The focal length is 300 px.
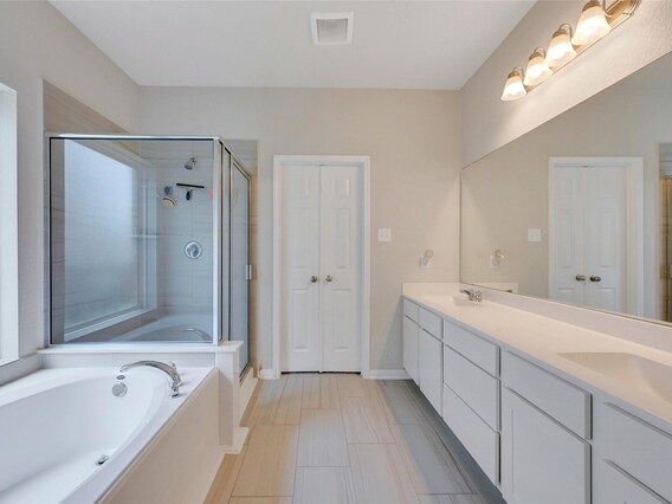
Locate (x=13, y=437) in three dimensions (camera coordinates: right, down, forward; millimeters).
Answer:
(-1352, 775, 1190)

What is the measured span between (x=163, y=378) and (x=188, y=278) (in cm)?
71

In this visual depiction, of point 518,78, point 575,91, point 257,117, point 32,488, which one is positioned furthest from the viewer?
point 257,117

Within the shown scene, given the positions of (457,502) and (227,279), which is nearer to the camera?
(457,502)

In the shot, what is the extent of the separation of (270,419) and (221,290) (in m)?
0.95

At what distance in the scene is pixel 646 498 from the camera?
776 millimetres

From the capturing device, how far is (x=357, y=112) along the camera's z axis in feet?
8.77

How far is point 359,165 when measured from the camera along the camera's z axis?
8.97 ft

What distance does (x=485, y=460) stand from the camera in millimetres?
1431

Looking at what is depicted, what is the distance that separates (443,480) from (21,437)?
1.94 meters

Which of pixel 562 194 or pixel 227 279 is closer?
pixel 562 194

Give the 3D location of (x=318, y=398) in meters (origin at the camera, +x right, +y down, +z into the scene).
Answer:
(-0.14, 1.13, 2.33)

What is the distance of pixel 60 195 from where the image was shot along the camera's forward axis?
170 centimetres

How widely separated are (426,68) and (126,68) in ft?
7.69

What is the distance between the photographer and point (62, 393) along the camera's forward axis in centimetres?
137

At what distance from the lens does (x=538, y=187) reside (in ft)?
6.03

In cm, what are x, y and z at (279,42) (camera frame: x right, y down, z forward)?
(-39, -143, 204)

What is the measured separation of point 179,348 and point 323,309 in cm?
134

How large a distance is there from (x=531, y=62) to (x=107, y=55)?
281 cm

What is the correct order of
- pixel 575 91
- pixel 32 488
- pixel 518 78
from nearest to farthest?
pixel 32 488
pixel 575 91
pixel 518 78

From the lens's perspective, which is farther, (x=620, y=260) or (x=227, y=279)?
(x=227, y=279)

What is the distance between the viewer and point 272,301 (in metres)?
2.63

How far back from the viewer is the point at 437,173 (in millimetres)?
2742
